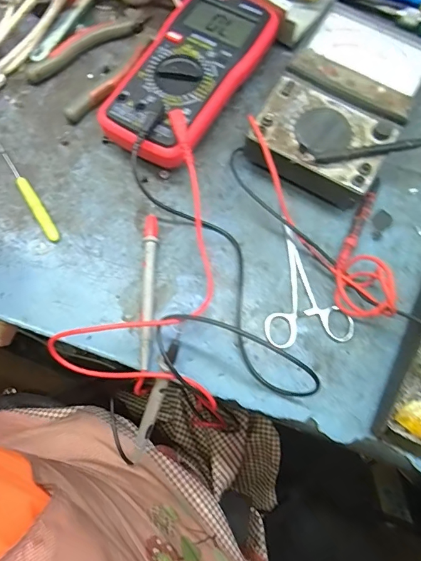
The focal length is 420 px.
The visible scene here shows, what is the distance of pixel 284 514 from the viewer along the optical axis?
45.7 cm

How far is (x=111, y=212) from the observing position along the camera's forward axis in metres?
0.368

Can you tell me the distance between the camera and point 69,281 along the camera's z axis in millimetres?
345

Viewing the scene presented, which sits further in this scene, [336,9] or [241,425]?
[241,425]

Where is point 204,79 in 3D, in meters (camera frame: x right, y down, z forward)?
(-0.006, -0.174, 0.369)

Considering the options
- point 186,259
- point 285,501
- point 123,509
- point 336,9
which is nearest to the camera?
point 123,509

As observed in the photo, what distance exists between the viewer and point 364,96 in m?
0.364

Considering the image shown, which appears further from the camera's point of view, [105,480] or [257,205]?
[257,205]

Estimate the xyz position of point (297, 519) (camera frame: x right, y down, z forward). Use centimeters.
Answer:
(9.3, 25.8, 45.4)

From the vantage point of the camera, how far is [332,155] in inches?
13.43

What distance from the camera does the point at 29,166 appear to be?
1.243 feet

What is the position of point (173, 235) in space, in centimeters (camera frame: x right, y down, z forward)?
(-3.2, -3.8, 36.5)

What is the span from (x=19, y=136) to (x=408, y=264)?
14.42 inches

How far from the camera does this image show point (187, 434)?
480 mm

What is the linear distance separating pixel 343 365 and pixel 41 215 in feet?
0.918

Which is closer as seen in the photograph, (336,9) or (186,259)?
(186,259)

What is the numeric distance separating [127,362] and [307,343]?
14.5 centimetres

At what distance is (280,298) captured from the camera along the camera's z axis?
0.352 m

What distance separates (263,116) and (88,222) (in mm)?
173

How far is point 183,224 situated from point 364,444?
22.7 centimetres

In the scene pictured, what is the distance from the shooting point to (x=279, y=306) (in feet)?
1.146

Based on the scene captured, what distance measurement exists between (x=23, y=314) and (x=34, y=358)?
14.98 inches

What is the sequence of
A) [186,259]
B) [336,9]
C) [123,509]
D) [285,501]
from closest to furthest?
[123,509], [186,259], [336,9], [285,501]
